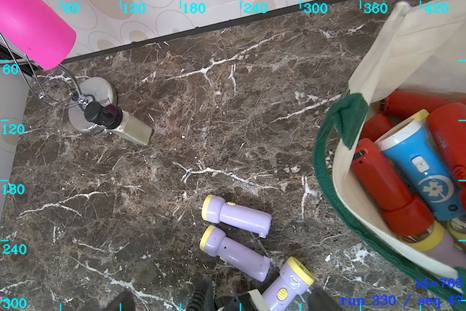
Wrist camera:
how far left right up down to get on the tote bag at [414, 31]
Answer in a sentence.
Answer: The move is 160 millimetres to the right and 111 millimetres up.
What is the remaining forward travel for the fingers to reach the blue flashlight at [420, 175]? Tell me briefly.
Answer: Close to 169 millimetres.
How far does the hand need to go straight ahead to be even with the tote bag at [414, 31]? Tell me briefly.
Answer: 151 millimetres or so.
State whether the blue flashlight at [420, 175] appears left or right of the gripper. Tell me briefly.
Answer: Hmm, right.
